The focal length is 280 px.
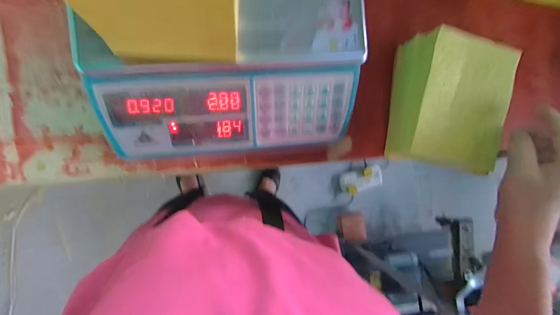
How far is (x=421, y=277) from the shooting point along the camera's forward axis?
39.37 inches

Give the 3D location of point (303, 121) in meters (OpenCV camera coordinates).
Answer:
(0.030, -0.046, 0.354)

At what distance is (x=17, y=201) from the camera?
1102mm

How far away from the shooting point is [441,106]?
0.34 metres

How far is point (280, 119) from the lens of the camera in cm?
34.6

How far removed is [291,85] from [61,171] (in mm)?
313

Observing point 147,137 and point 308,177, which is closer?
point 147,137

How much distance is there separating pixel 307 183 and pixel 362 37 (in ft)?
3.51

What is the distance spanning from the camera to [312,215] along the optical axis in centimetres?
132.8

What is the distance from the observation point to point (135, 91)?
303 millimetres

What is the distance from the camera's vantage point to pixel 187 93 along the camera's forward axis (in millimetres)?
314

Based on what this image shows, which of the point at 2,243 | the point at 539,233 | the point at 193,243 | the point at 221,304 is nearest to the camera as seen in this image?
the point at 221,304

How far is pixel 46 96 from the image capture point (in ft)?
1.17

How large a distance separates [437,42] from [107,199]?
129.4 cm

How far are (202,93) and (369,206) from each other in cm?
124.2

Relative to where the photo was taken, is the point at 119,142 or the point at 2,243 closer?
the point at 119,142

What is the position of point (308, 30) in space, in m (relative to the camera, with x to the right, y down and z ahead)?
(0.030, -0.133, 0.296)

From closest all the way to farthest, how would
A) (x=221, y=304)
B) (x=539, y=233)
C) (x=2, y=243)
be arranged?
(x=221, y=304) < (x=539, y=233) < (x=2, y=243)

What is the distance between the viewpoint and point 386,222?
56.84 inches

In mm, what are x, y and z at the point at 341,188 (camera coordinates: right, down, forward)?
(291, 148, 1331)

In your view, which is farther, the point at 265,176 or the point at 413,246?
the point at 413,246

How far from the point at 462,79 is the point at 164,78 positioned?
343 mm

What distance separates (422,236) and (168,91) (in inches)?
55.24
